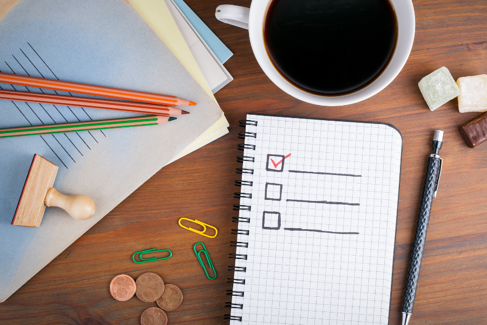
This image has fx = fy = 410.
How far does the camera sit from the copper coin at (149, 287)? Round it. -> I'd estimate 0.29 meters.
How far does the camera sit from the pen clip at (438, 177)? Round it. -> I'd estimate 0.29 meters.
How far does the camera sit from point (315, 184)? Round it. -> I'd estimate 0.28 meters.
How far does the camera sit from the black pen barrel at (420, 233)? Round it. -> I'd estimate 0.28 meters.
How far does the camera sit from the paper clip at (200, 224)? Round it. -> I'd estimate 0.29 meters.
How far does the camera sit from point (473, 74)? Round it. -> I'd estimate 0.29 meters.
